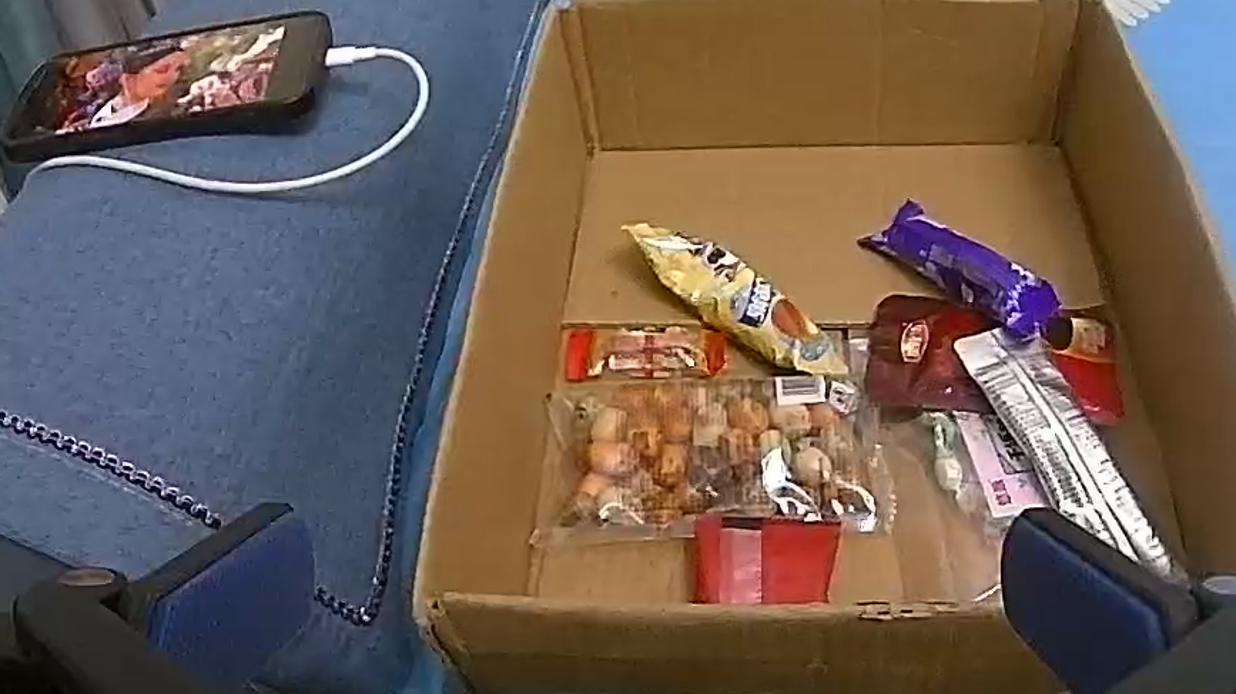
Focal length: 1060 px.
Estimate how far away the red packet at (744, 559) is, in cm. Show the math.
True span ~ 5.3 cm
Edges: (695, 557), (833, 565)
Span in pixels = sqrt((833 - 695)**2 + (565 - 557)**2) = 138 px
Depth = focal length * true span / span in pixels = 1060 * 5.3 / 138 = 40.7 cm
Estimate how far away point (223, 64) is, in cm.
45.4
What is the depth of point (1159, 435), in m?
0.411
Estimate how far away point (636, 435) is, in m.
0.427
